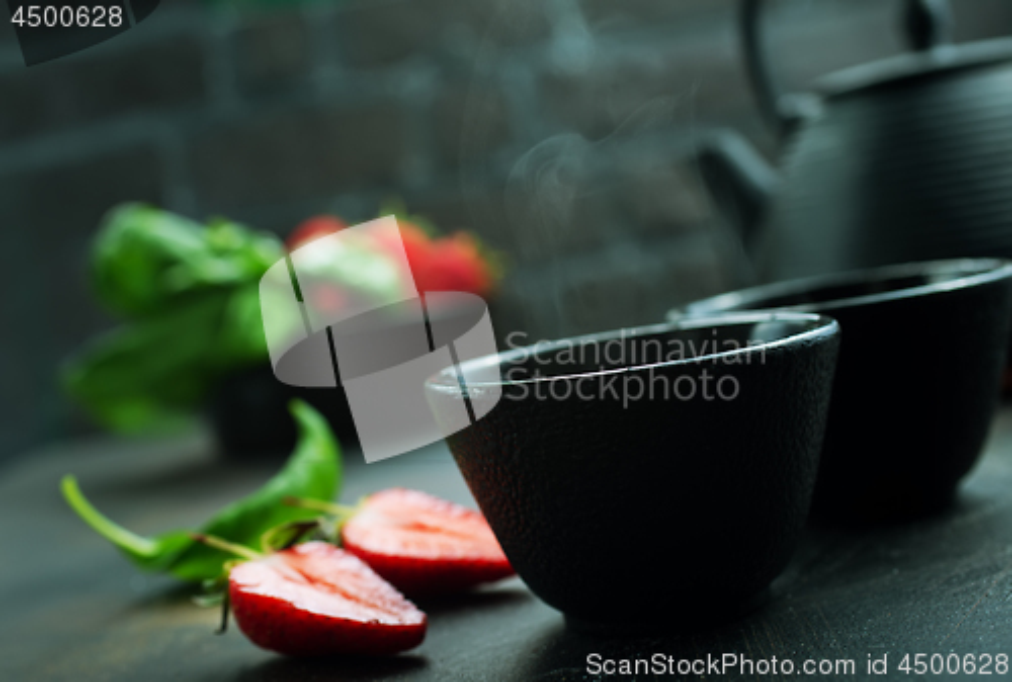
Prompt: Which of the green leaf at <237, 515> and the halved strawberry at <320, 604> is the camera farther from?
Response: the green leaf

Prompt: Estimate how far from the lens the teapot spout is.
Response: 56.7 centimetres

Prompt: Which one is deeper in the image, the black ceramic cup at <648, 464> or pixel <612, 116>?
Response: pixel <612, 116>

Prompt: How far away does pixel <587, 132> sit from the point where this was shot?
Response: 79.4 centimetres

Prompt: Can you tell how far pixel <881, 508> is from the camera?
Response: 36.1 centimetres

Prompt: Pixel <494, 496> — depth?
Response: 31.2 centimetres

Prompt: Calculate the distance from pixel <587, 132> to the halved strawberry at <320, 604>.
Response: 50.5 centimetres

